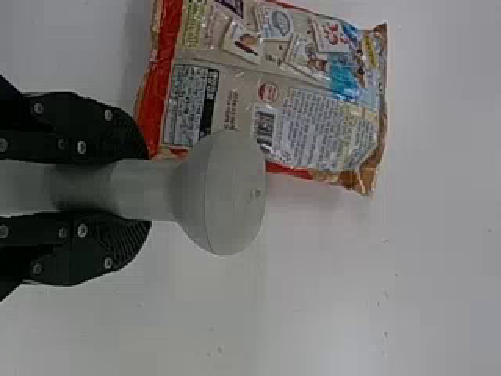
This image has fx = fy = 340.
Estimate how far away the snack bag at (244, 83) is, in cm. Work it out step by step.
Real span ≈ 20.2 cm
Edges: (149, 67), (385, 109)
Apparent span = √((385 - 149)² + (109 - 67)²) = 240 px
Distance from the camera = focal length · real span / apparent span = 340 · 20.2 / 240 = 28.6 cm
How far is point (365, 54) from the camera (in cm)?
30.3
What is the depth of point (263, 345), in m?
0.282
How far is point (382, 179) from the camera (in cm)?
34.8
